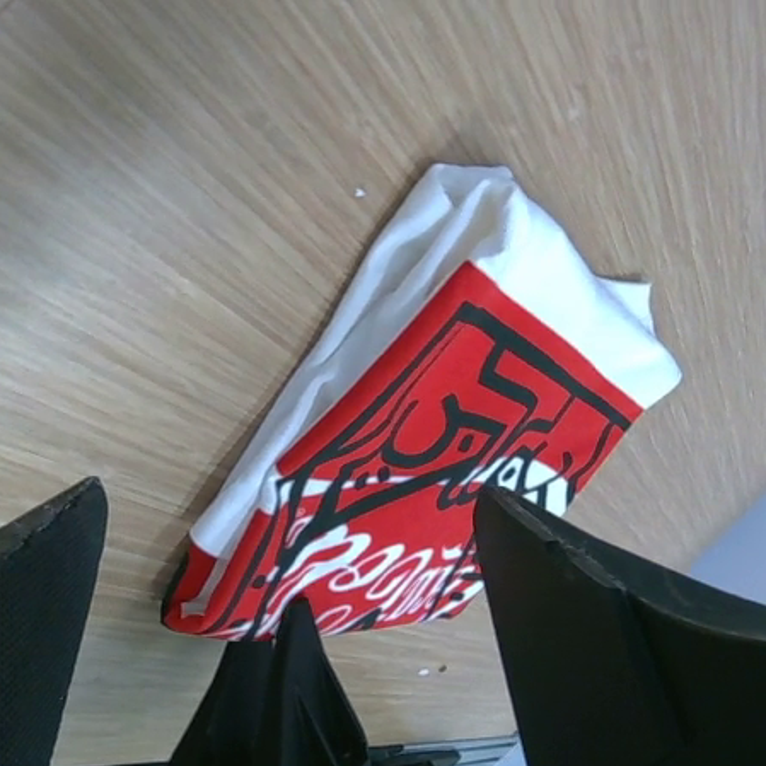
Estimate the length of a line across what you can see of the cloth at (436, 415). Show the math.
True span ≈ 20.9 cm
Endpoints: (253, 636), (574, 250)
Span in the image = √((574 - 253)² + (636 - 250)²) = 502 px
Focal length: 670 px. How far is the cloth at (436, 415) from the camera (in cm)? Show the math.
Depth = focal length × true span / span in the image = 670 × 20.9 / 502 = 27.9 cm
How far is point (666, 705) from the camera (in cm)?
7.4
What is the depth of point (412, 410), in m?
0.268
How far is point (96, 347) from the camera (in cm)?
20.1
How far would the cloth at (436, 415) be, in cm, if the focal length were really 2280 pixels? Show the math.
Depth = focal length × true span / span in the image = 2280 × 20.9 / 502 = 94.9 cm
